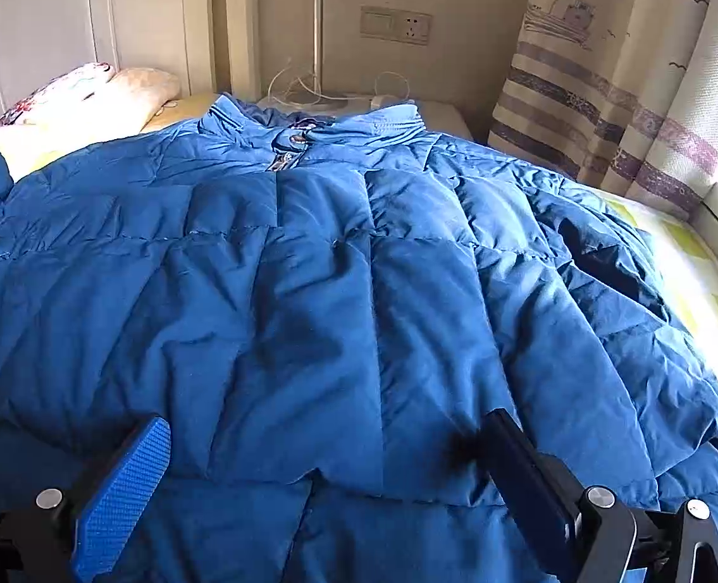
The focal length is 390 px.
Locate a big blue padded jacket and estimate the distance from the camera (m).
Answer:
(312, 322), 0.133 m

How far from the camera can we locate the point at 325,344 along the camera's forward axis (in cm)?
12.6

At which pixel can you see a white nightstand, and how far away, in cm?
(438, 112), 87.0 cm

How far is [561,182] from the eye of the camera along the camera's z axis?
26.7 centimetres

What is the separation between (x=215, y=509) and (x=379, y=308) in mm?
89

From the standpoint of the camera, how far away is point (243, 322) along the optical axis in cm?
13.1

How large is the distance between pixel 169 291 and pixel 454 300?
0.362 feet

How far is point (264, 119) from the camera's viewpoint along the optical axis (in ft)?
1.106

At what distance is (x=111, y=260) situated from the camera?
14.6 cm

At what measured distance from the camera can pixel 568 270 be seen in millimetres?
181

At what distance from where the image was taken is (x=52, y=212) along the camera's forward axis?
183mm

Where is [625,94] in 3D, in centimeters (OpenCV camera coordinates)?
(39.5, -29.0, 41.7)

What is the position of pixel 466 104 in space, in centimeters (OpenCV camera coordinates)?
(29.4, -50.1, 93.1)

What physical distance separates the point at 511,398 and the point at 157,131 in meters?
0.350

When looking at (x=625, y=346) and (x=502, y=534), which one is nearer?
(x=502, y=534)

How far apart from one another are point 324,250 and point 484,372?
3.22 inches

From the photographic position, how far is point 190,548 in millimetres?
83

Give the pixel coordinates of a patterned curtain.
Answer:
[639,49]

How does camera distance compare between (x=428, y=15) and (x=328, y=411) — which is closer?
(x=328, y=411)

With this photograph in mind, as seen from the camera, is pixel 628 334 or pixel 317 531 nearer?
pixel 317 531
